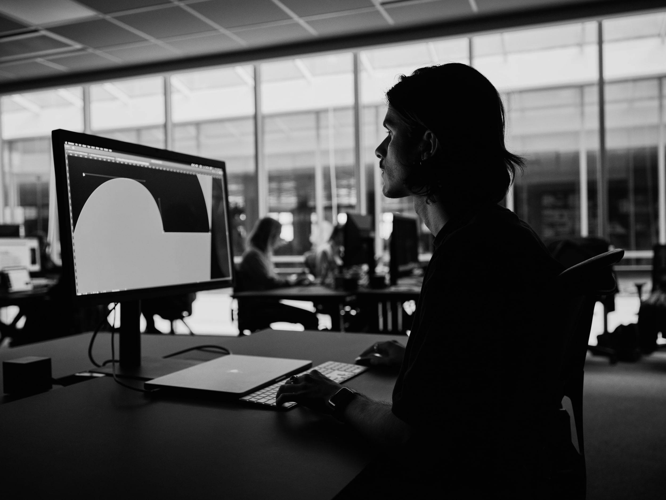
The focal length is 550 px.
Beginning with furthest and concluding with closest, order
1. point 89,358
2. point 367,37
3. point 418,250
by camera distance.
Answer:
point 367,37 → point 418,250 → point 89,358

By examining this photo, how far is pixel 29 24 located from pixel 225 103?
226 centimetres

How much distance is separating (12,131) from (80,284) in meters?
7.74

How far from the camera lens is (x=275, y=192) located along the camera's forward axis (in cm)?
669

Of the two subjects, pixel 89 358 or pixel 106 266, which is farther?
pixel 89 358

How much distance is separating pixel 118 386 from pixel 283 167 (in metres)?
5.86

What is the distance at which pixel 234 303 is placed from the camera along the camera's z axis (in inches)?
211

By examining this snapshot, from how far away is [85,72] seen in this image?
666cm

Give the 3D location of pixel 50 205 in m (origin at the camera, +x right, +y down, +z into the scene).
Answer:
(-0.67, -0.11, 1.30)

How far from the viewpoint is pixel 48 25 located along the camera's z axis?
5117 mm

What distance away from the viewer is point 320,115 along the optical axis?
6.75 metres

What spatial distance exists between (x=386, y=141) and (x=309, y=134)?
5.98 metres

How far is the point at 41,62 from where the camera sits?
6211mm

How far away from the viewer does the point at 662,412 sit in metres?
3.23

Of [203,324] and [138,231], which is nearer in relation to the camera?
[138,231]

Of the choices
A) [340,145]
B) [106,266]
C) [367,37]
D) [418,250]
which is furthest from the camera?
[340,145]

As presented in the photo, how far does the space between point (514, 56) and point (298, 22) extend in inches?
91.4

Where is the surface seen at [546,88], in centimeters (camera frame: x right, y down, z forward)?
(231, -175, 591)

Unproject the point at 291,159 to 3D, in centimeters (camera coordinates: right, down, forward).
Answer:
(-54, -116, 699)

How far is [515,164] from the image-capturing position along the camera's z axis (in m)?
1.08

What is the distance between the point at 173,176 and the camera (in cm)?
139

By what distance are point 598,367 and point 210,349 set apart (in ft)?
12.2

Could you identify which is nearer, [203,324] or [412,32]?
[412,32]
